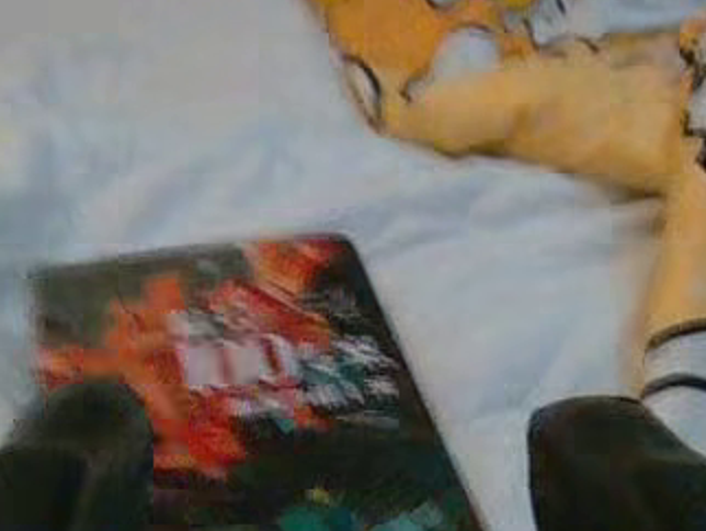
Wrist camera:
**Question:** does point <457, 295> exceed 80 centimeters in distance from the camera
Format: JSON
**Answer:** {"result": false}

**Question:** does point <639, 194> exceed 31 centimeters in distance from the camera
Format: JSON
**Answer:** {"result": true}

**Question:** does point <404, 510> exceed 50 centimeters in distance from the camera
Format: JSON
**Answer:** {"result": false}

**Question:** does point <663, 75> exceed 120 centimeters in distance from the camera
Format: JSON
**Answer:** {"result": false}

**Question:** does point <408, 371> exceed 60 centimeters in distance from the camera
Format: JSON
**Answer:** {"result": false}

